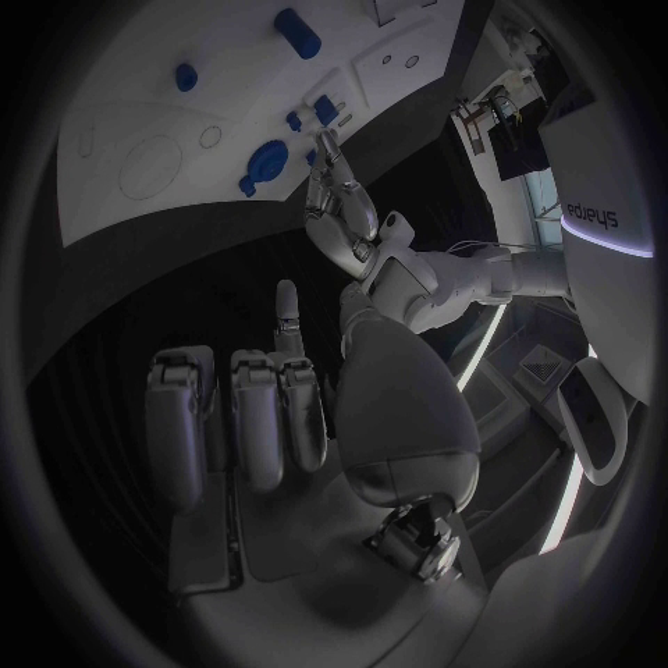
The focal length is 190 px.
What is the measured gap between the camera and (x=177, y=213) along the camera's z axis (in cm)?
17.1

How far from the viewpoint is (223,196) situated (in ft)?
0.705

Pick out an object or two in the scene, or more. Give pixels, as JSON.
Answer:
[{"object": "board", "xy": [125, 125]}]

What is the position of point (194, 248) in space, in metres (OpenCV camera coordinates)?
(-0.241, -0.122, 0.269)

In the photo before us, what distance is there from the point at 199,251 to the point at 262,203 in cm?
14.3

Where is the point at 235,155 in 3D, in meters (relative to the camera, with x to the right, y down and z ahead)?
(-0.109, -0.167, 0.164)

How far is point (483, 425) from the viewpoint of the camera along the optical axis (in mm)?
1611

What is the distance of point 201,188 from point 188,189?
18 mm

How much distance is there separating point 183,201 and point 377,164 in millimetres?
567

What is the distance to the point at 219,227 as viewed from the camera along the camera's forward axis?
0.919 ft

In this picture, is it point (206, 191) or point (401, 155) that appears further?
point (401, 155)

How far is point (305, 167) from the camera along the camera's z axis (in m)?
0.295

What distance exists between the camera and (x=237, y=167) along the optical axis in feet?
0.607

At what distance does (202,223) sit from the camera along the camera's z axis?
23.1 centimetres

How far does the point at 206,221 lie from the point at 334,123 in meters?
0.229

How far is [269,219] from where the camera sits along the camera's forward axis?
40.8 cm
